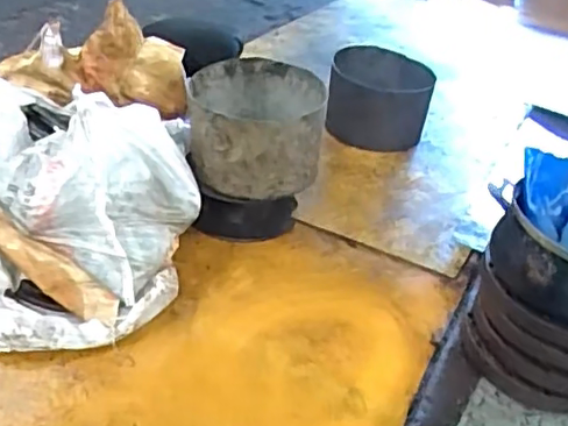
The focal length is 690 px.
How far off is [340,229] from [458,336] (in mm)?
399

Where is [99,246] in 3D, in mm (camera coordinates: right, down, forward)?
(-317, 57, 1173)

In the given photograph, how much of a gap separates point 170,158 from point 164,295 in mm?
269

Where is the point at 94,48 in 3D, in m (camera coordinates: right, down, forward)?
(-0.357, -0.311, 1.287)

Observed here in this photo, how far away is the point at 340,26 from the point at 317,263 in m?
1.207

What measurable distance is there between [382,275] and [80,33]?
1.315 metres

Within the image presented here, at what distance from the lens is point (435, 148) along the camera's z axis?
5.924 ft

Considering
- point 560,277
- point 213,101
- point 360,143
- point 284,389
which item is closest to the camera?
point 560,277

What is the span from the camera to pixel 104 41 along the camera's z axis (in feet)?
4.335

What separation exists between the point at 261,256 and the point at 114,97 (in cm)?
42.5

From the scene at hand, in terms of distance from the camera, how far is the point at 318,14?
2.411 metres

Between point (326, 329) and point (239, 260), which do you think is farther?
point (239, 260)

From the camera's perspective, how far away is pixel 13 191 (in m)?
1.129

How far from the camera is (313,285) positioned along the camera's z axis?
1.327 m

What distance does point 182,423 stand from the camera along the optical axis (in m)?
1.031

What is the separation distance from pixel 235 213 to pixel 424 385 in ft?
1.686

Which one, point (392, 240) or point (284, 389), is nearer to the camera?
point (284, 389)

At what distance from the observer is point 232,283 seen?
51.89 inches

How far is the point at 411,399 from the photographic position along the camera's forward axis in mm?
1088

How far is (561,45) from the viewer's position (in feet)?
8.639

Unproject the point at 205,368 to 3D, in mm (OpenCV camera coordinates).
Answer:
(-131, 258, 1137)

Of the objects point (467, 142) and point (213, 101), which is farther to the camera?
point (467, 142)

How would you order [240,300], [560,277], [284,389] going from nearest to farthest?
[560,277], [284,389], [240,300]
